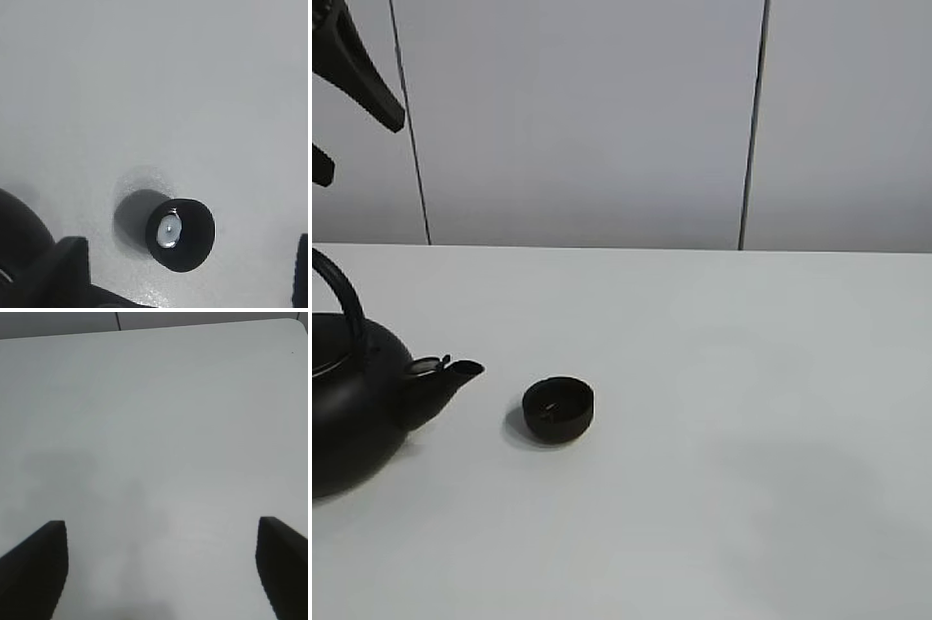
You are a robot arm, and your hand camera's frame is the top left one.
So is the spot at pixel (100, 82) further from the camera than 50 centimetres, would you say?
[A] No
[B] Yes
[A]
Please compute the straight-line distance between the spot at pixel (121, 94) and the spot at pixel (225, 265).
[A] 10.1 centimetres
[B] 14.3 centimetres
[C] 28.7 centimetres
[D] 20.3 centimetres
[B]
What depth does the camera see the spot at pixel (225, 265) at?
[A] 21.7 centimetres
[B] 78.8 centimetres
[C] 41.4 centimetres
[C]
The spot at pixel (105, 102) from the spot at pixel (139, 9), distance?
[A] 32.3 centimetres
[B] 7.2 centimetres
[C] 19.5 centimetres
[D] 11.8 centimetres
[B]
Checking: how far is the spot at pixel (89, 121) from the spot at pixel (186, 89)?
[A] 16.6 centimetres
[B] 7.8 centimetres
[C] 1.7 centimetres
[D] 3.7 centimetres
[B]
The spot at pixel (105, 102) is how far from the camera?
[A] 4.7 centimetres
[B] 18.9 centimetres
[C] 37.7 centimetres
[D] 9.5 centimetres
[C]
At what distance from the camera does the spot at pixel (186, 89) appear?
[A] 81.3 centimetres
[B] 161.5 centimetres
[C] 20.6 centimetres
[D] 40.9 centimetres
[D]
